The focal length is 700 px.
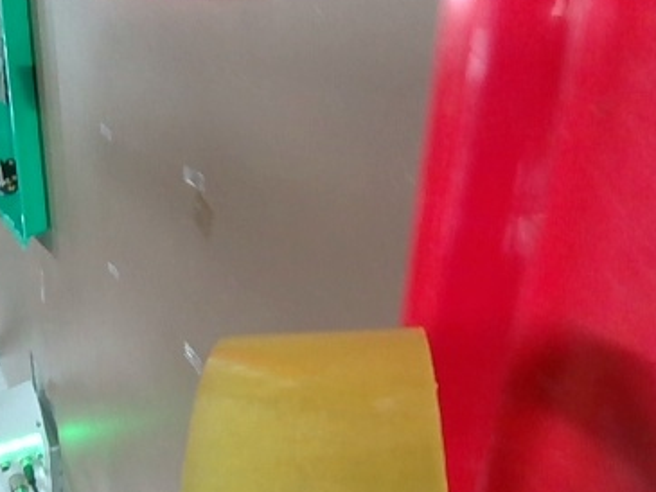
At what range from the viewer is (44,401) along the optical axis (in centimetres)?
113.9

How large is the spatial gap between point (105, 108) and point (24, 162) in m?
0.324

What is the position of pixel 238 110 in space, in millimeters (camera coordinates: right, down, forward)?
(-49, -74, 399)

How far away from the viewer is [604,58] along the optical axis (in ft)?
0.620

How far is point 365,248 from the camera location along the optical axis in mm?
302

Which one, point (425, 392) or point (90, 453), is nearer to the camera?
point (425, 392)

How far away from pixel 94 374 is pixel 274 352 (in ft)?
2.301

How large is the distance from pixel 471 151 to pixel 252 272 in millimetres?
223

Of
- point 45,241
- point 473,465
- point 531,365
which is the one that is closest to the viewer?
point 531,365

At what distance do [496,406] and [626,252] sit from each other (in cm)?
7.5

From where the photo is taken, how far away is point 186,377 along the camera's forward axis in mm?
526

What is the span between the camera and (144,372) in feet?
2.019

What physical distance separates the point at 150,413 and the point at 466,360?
45.8 centimetres

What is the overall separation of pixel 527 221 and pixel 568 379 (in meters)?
0.051

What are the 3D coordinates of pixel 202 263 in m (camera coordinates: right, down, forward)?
(-0.083, 0.012, 0.470)

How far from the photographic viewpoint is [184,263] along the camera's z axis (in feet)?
1.634

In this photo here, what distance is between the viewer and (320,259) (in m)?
0.336

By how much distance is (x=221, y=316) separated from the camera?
0.449 m

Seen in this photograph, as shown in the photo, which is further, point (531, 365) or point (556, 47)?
point (531, 365)

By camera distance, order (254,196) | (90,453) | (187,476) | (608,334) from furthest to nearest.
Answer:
(90,453) > (254,196) > (608,334) > (187,476)

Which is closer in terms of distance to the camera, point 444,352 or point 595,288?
point 595,288

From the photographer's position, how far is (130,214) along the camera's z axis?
60.2 centimetres

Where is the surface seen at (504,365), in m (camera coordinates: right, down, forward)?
(0.059, 0.040, 0.228)
